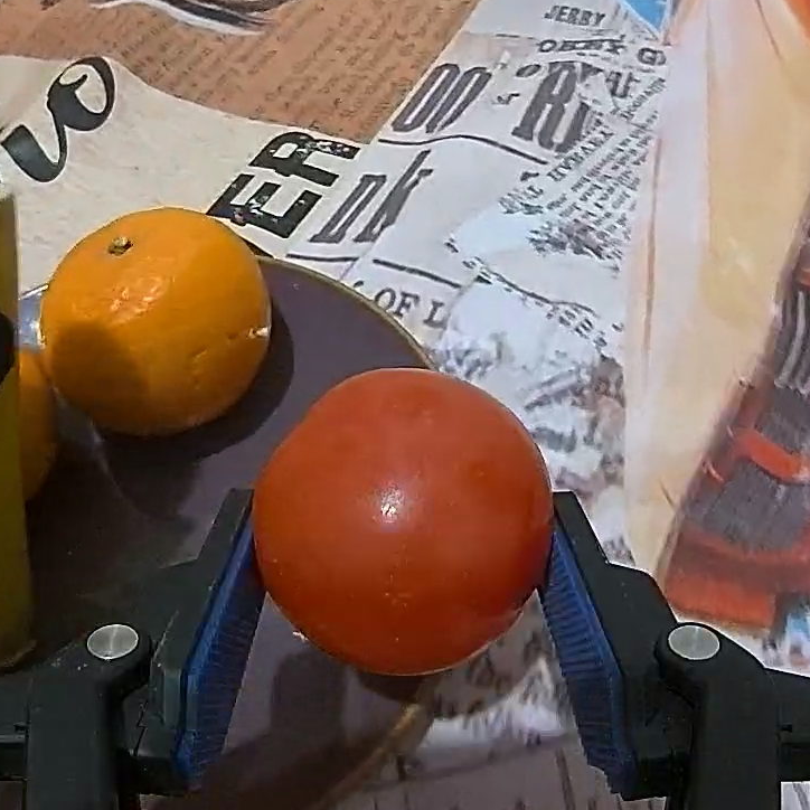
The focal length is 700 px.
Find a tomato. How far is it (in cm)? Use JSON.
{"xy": [406, 502], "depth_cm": 9.0}
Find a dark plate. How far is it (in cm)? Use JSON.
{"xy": [121, 508], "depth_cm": 17.8}
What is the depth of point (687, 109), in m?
0.266
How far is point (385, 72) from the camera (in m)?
0.318
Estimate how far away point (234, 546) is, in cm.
9.9
